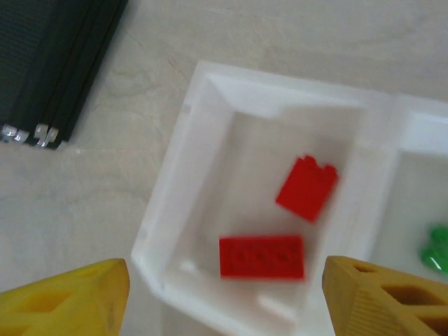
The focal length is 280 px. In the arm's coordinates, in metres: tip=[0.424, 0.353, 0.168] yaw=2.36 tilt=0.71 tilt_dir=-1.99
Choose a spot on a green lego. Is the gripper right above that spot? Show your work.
Green lego: at (437, 248)
Where the gripper would land: (272, 245)
Gap right in the image ≈ 0.105 m
Gap up in the image ≈ -0.001 m
Image right, in the arm's axes = (cos(yaw), sin(yaw)) = (cos(2.36), sin(2.36)) = (-0.710, 0.704)
Image up, in the arm's axes = (-sin(yaw), cos(yaw)) = (-0.704, -0.710)
Move = gap right × image right + gap up × image up = 0.105 × (-0.710, 0.704) + (-0.001) × (-0.704, -0.710) = (-0.074, 0.075) m
Goal = tip + move = (0.424, 0.353) + (-0.074, 0.075) = (0.350, 0.428) m
Length of the move = √((-0.074)² + 0.075²) = 0.105 m
Lined up (within 0.02 m)? 0.105 ≥ 0.02, so no
